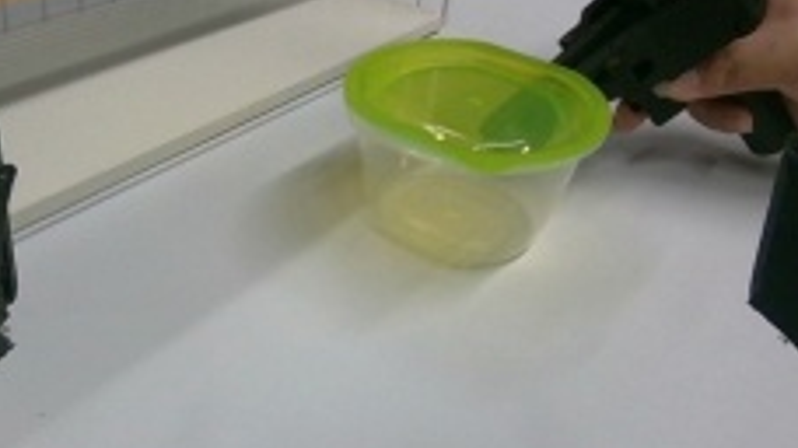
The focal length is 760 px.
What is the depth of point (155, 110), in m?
0.367
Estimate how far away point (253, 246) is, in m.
0.305
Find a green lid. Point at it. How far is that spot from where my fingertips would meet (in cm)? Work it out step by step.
Where the fingertips would meet: pixel (380, 173), depth ≈ 11.2 cm
Green lid: pixel (495, 110), depth ≈ 33.1 cm
Forward = object depth − fingertip depth = 33.1 − 11.2 = 21.9 cm
Right of the fingertips ≈ 7.1 cm
Down from the fingertips ≈ -1.5 cm
Straight-line distance = √(forward² + right² + down²) = √(21.9² + 7.1² + (-1.5)²) = 23.1 cm
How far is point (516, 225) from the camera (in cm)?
29.2
